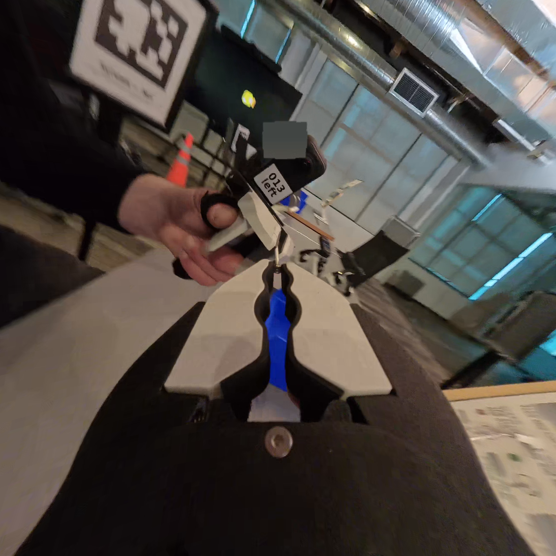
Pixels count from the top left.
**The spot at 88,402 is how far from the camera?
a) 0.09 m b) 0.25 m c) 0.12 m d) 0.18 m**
b) 0.25 m

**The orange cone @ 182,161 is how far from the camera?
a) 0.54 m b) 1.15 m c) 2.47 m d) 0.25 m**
c) 2.47 m

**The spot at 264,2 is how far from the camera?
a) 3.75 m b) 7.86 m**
a) 3.75 m

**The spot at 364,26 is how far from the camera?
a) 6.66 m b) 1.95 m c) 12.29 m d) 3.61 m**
d) 3.61 m

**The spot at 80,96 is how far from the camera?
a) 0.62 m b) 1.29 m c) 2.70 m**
b) 1.29 m

